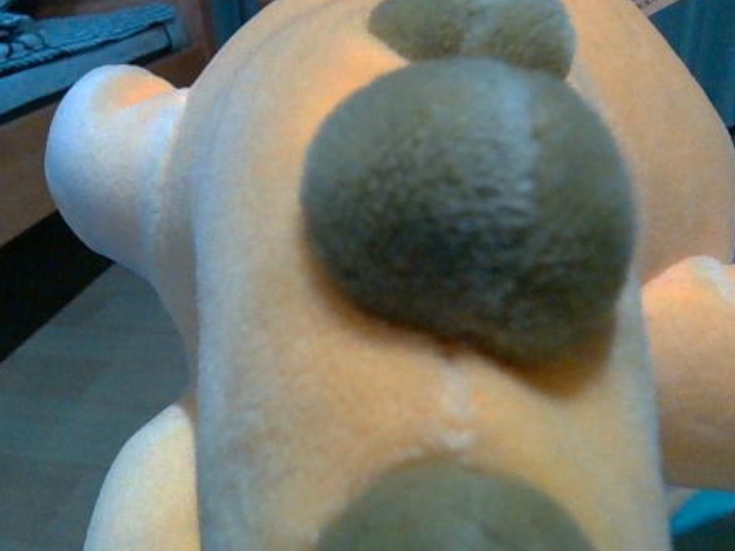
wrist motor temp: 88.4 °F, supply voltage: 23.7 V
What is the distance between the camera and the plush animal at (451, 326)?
2.6 in

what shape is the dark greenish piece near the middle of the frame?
It's a rounded, puffy lump, roughly oval.

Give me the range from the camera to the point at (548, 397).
2.8 in

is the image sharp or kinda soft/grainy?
It's soft and grainy, with visible noise and little fine detail.

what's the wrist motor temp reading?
88.4 °F

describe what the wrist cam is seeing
A close-up of a pale orange plush toy with rounded greenish-grey fuzzy lumps down its middle and stubby limbs at the sides, with a wood-look floor behind it.

